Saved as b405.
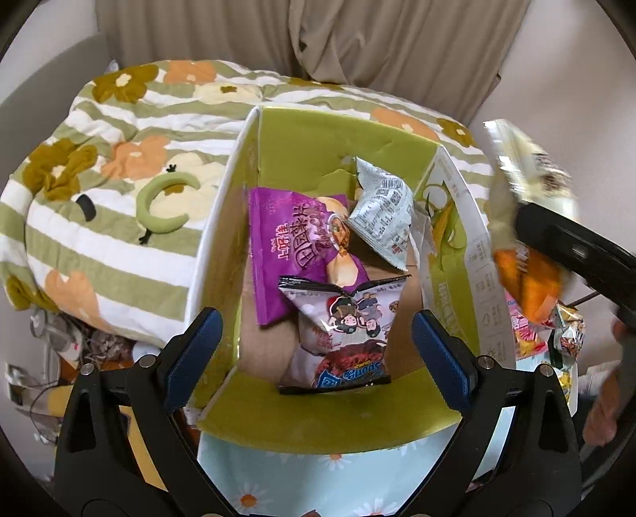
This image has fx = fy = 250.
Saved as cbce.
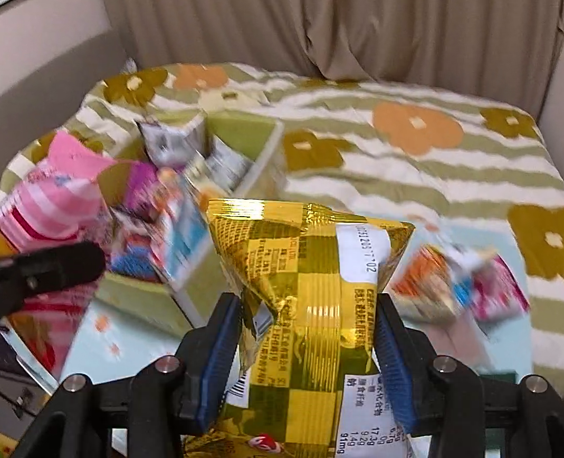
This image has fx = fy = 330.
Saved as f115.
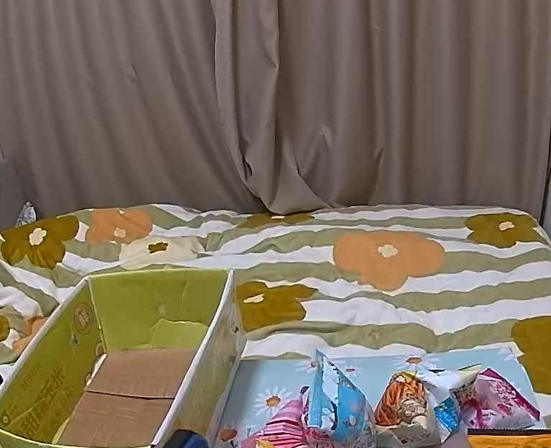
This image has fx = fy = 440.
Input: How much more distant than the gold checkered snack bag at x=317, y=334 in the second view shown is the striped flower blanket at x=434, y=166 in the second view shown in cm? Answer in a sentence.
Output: My estimate is 72 cm.
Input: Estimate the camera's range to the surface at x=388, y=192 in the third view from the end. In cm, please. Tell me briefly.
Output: About 26 cm.
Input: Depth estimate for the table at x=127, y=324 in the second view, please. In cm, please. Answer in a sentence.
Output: That's 39 cm.
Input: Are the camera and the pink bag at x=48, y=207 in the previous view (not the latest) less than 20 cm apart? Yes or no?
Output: Yes.
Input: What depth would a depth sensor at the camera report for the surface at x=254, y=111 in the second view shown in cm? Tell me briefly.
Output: 108 cm from the camera.
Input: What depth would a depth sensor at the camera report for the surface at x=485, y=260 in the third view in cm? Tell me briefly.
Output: 104 cm from the camera.
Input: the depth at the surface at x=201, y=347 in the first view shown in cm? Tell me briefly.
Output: Somewhere near 8 cm.
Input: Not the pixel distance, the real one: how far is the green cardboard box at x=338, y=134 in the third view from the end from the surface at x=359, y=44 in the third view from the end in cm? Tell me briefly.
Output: About 99 cm.
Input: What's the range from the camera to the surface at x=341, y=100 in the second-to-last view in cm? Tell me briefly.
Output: 103 cm.
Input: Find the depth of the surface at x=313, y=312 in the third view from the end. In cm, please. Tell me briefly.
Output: 18 cm from the camera.
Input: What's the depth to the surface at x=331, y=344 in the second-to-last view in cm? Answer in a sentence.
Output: I'd say 9 cm.
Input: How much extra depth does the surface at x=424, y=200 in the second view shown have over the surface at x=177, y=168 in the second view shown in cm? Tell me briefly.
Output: Looks like 25 cm.
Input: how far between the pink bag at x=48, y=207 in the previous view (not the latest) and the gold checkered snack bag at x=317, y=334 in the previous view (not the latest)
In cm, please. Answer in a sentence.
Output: The distance is about 11 cm.
